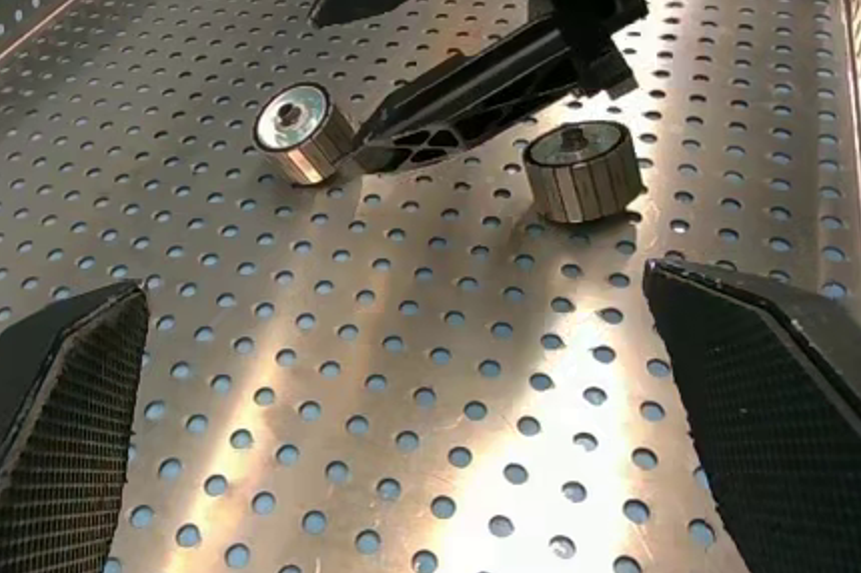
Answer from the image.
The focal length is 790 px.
### Does the metal roller @ (585, 173) have a width larger than 0.83 inches?
Yes

